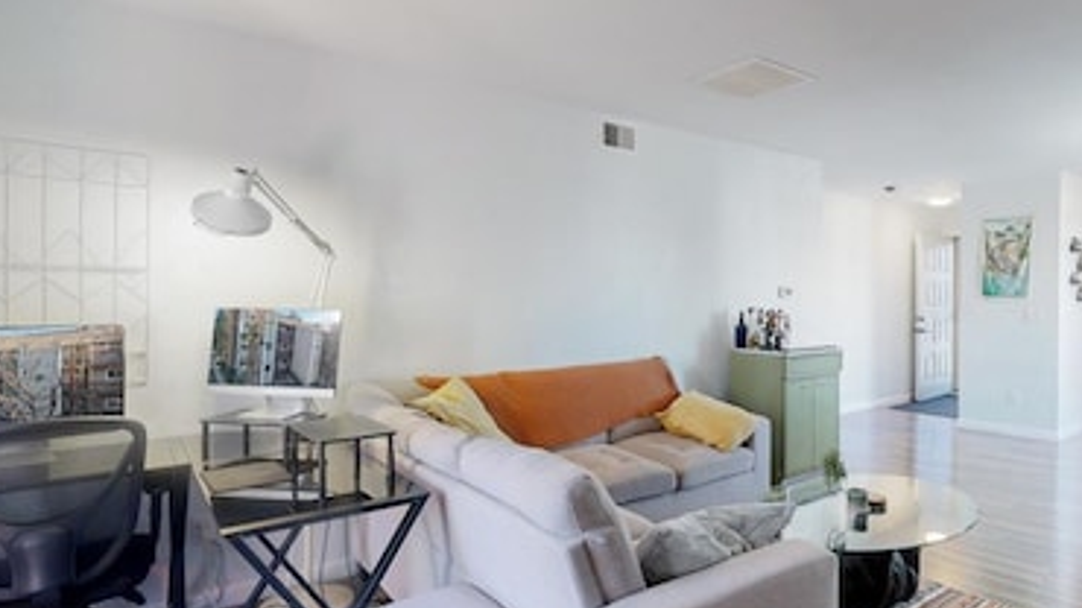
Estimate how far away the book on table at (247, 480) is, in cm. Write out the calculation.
Endpoints: (200, 478), (293, 478)
Real span ~ 30.4 cm
Span in pixels = 293 - 200 = 93 px
Focal length ~ 680 px
Distance from the camera = focal length * real span / span in pixels = 680 * 30.4 / 93 = 222.3 cm
